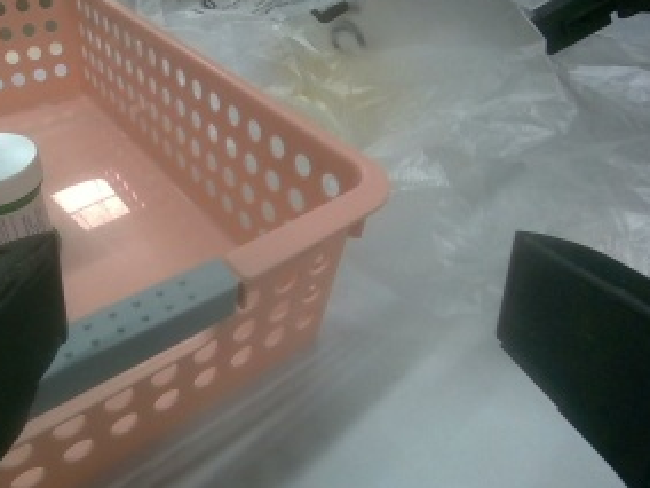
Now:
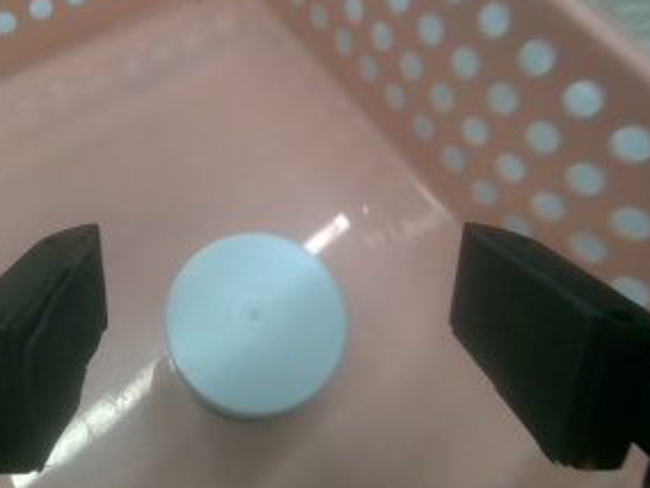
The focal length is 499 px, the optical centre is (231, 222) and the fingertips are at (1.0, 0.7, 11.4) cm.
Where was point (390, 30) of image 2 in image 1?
[156, 109]
